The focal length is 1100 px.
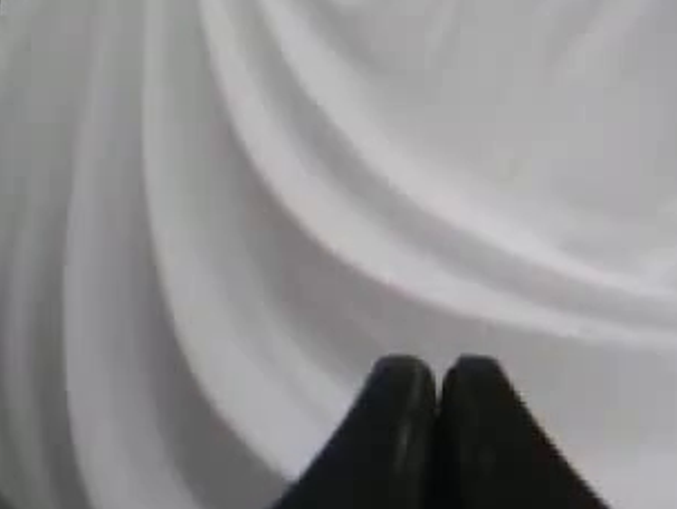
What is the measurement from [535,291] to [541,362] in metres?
0.096

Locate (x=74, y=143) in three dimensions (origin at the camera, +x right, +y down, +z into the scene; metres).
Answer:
(-0.492, -0.209, 2.105)

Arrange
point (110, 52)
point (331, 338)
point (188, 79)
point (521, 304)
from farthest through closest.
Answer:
point (110, 52)
point (188, 79)
point (331, 338)
point (521, 304)

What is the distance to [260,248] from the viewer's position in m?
1.826

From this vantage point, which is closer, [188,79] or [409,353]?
[409,353]

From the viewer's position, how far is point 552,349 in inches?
56.08

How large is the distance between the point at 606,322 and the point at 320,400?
0.499 m

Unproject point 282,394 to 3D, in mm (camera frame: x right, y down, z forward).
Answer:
(-85, 215, 1730)

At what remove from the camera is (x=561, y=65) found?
1.548m

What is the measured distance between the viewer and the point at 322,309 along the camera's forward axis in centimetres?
171.1

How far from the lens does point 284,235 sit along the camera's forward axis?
5.835 feet

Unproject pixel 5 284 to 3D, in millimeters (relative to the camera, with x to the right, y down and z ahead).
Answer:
(-633, 55, 2180)

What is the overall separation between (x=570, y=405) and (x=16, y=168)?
1279mm

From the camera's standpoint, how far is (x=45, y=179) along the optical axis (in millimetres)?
2145

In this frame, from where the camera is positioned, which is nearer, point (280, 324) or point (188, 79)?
point (280, 324)

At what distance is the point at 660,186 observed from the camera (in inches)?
54.78

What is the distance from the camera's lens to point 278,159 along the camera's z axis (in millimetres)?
1817

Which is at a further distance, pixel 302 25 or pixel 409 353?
pixel 302 25

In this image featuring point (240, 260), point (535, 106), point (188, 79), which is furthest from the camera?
point (188, 79)

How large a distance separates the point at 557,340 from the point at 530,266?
0.367 feet

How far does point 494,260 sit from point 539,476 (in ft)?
4.727

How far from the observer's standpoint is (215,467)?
1.759 meters

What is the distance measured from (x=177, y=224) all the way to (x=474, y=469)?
1844 mm
